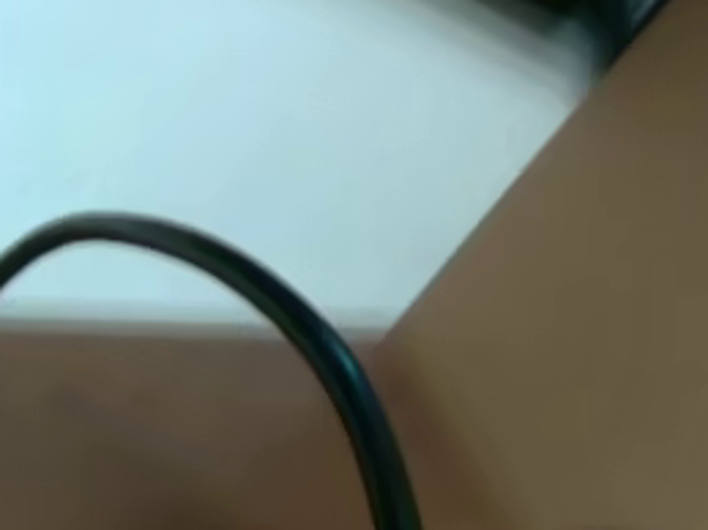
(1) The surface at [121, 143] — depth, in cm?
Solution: Approx. 65.5 centimetres
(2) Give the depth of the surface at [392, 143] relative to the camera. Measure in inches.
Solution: Approx. 32.4 inches
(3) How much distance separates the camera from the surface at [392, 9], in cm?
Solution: Approx. 70.6 centimetres
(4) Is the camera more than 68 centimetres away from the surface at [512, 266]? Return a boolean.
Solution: True
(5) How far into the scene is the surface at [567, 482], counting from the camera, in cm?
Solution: Approx. 92.5 centimetres
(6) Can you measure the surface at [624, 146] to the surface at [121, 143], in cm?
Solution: Approx. 51.5 centimetres
